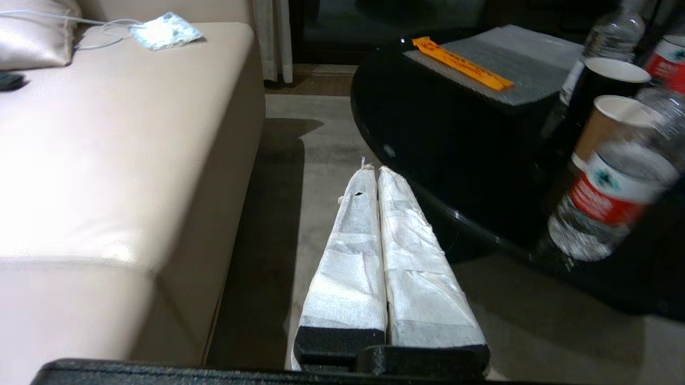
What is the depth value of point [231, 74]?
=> 71.7 cm
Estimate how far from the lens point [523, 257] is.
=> 39.4 cm
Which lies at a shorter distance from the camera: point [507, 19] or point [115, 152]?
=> Point [115, 152]
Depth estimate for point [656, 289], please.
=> 36.5 cm
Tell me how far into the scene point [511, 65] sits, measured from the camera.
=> 80.4 cm
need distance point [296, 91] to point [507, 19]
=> 108.1 cm
